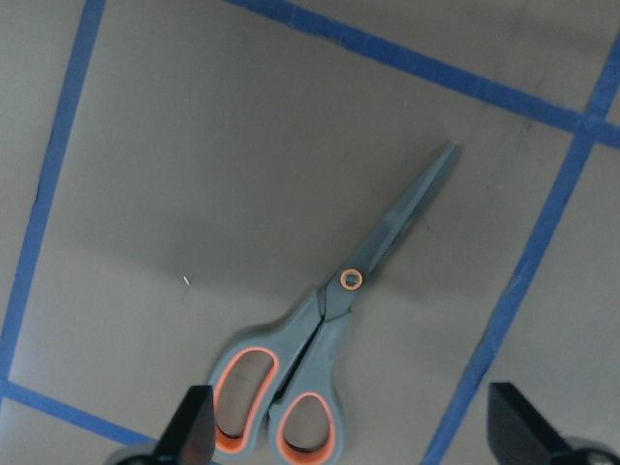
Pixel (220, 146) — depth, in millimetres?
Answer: 223 millimetres
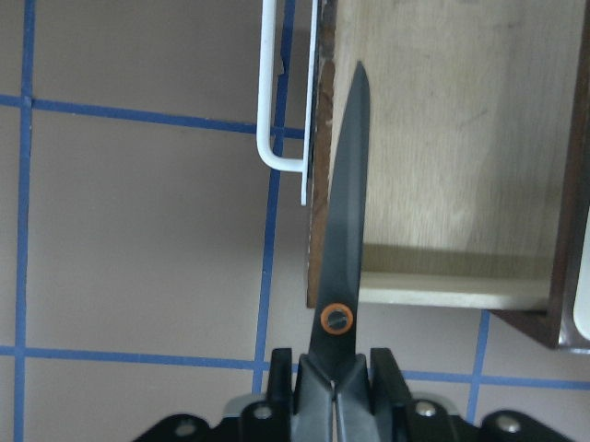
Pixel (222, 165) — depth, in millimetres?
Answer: 422 millimetres
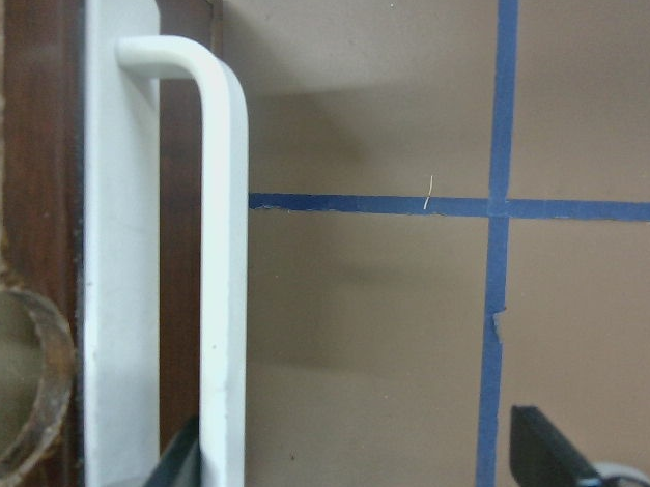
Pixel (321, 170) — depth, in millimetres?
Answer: 279 millimetres
